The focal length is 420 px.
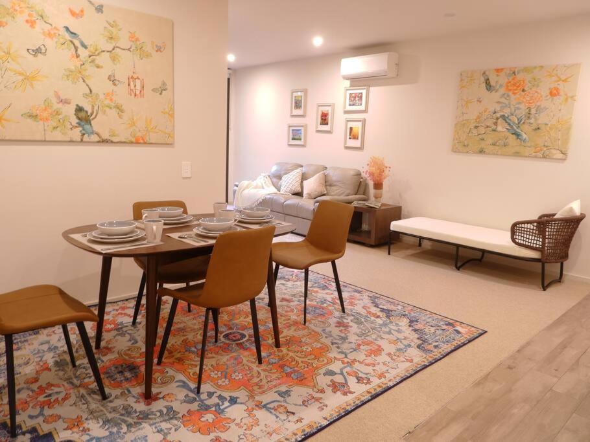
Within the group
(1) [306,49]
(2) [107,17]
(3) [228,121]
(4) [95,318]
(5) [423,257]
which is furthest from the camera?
(3) [228,121]

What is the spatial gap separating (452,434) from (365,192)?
4.39 metres

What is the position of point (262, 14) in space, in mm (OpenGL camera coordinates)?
(-343, 2208, -4473)

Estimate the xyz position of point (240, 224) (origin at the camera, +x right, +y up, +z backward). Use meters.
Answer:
(-0.35, -0.02, -2.65)

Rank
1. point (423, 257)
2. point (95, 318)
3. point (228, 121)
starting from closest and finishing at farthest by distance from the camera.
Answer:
point (95, 318), point (423, 257), point (228, 121)

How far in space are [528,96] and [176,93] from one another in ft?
11.9

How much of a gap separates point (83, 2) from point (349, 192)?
13.0 feet

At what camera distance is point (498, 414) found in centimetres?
210

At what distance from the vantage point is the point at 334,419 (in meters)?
1.99

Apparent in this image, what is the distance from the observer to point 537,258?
156 inches

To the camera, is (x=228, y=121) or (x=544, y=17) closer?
(x=544, y=17)

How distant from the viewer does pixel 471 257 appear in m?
5.04

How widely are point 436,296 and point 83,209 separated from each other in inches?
118

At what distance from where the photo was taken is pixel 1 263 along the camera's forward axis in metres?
2.75

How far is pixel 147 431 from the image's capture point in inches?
72.7

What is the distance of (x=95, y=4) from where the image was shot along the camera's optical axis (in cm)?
286

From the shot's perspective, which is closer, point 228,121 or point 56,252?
point 56,252

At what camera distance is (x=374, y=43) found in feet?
18.4

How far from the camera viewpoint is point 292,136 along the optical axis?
7.12 m

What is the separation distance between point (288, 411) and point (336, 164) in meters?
4.86

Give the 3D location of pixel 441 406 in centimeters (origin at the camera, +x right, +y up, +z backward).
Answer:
(75, -95, -214)

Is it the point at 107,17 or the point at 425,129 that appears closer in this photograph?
the point at 107,17

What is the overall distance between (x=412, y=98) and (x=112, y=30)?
3.77 m
